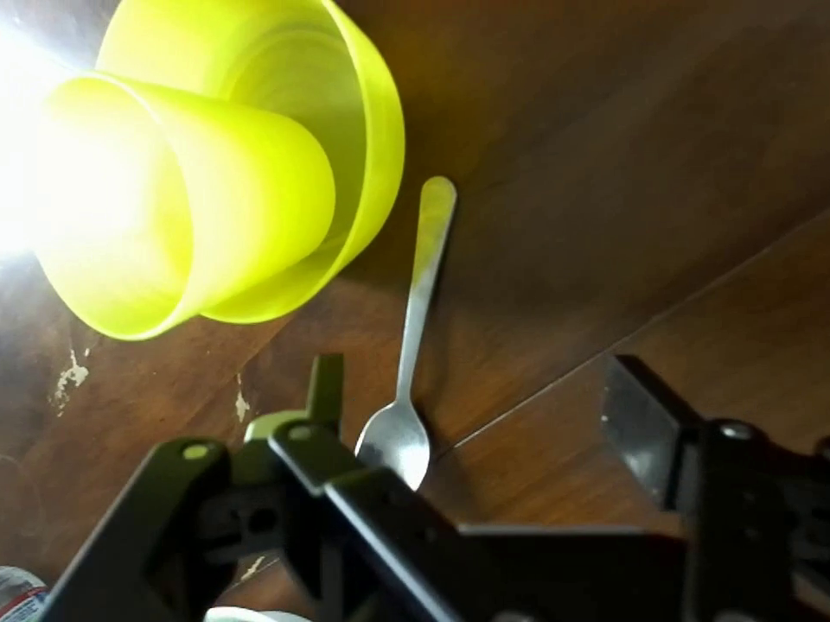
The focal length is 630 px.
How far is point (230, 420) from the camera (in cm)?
30.6
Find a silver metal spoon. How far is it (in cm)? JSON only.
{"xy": [392, 446], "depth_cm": 25.6}
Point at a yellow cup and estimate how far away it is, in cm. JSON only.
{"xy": [195, 218], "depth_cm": 16.5}
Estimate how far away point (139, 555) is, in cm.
8.8
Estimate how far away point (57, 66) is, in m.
0.31
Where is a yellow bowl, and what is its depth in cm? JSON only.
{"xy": [272, 54], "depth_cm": 24.5}
